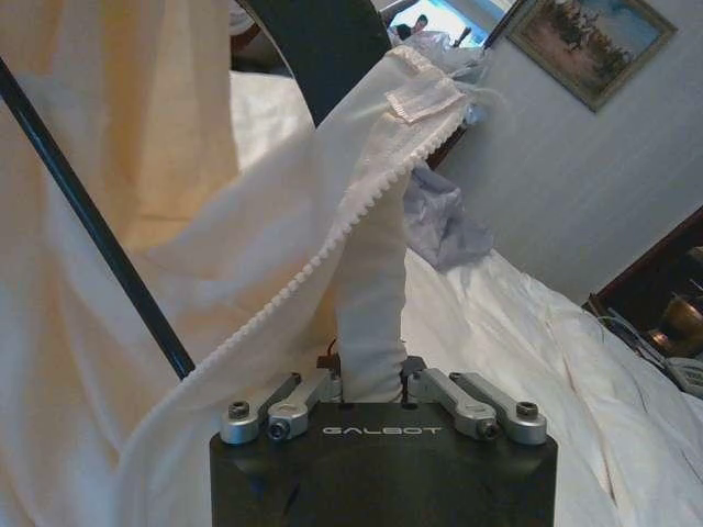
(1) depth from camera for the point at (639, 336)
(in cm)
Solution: about 195.1 cm
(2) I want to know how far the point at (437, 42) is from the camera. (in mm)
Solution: about 2745 mm
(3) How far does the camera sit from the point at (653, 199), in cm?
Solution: about 294.3 cm
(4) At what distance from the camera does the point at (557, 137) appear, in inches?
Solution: about 117.9 in
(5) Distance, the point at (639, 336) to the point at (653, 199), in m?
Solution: about 1.483 m
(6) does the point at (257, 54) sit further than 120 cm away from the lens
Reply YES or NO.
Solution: YES
